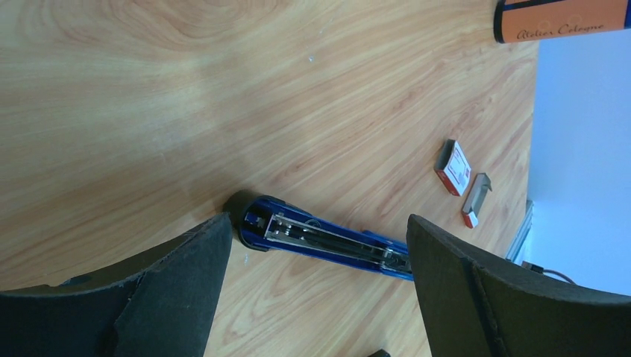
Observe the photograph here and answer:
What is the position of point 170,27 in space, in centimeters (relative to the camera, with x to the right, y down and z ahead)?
(-6.2, -6.4, 13.8)

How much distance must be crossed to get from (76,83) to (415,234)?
0.142m

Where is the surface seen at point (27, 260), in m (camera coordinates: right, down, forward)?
(-0.104, 0.030, 0.117)

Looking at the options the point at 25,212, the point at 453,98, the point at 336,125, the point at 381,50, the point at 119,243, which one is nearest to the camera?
the point at 25,212

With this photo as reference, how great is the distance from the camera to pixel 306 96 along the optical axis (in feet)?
0.654

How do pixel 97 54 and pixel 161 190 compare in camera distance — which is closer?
pixel 97 54

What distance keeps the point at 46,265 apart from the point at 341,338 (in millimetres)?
221

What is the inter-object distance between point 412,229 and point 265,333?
12.8 cm

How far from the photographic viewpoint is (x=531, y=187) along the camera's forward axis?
78.1 cm

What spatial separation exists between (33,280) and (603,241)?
0.995 metres

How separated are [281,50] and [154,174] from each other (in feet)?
0.312

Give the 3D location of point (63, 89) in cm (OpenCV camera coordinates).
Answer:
(-9.0, -3.2, 11.6)

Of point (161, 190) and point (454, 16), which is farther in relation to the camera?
point (454, 16)

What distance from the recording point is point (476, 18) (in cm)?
36.8

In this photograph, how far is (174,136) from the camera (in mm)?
146

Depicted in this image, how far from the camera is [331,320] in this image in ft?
0.843

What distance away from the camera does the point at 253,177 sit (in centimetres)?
18.2

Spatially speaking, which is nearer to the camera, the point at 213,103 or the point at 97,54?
the point at 97,54

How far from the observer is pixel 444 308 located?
10.3 cm

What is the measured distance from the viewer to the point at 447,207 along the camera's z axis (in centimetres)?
39.4

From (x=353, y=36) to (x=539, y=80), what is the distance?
0.625 meters

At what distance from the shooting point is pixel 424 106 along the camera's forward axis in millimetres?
310

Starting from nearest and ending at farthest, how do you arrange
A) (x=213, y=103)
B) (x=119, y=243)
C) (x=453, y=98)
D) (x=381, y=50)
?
(x=119, y=243), (x=213, y=103), (x=381, y=50), (x=453, y=98)
